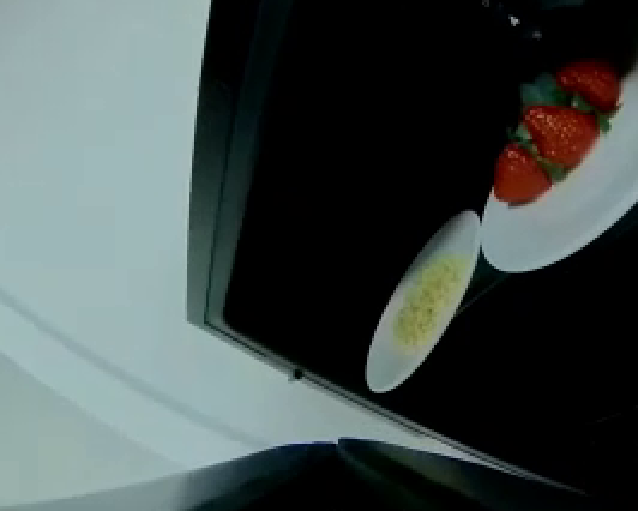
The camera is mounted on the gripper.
The distance between the lens and point x=49, y=341 is 64.8 centimetres.
Ranking point x=15, y=296 and point x=555, y=142 by depth, the farther comes out as point x=15, y=296.
The scene depth at point x=10, y=243 is 67.4 centimetres.
In camera coordinates, point x=612, y=142 has a depth of 12.6 centimetres.
In this image, point x=140, y=459 is behind point x=274, y=10 by roughly 53.6 centimetres.
